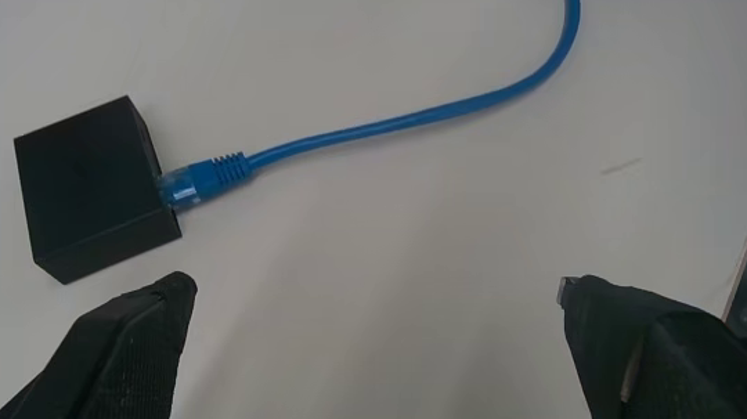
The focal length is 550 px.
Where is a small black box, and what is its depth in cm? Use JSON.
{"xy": [89, 166], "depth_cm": 17.7}
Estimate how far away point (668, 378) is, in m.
0.067
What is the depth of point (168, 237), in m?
0.181
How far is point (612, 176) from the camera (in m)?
0.180
